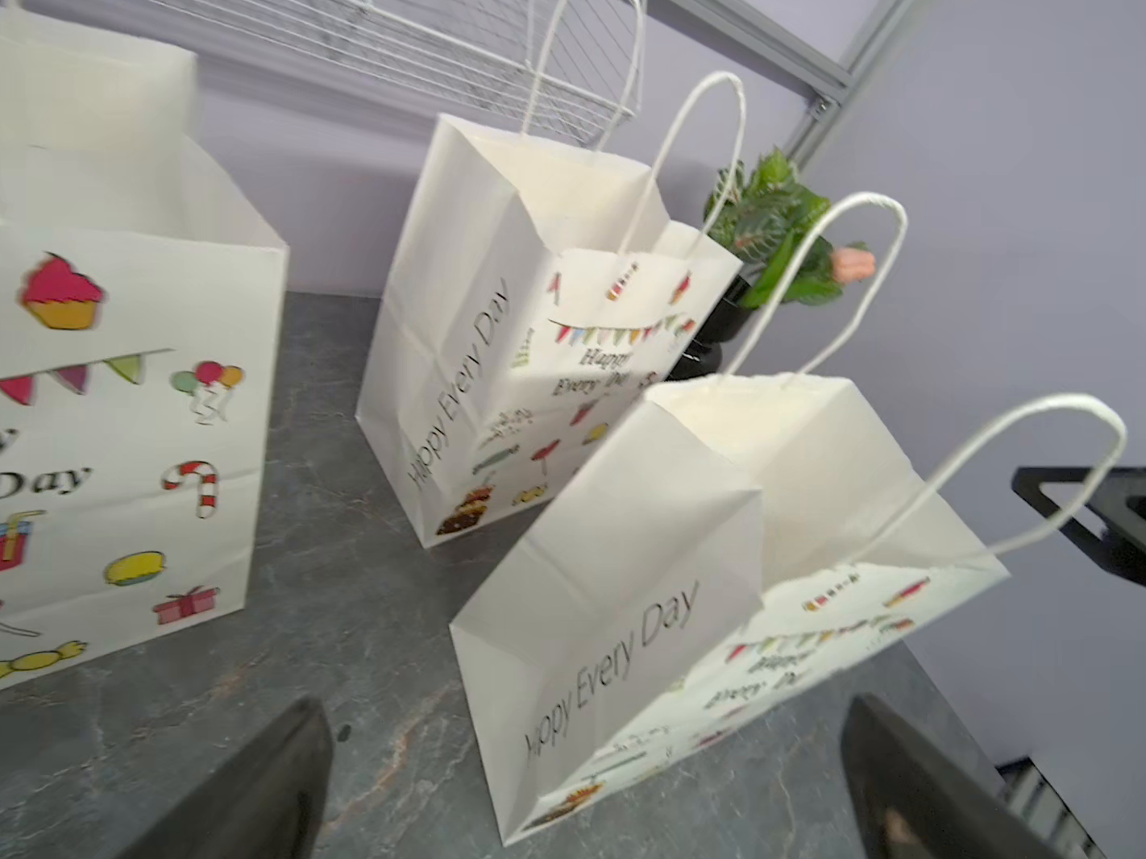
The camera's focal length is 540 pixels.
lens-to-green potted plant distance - 60.9 centimeters
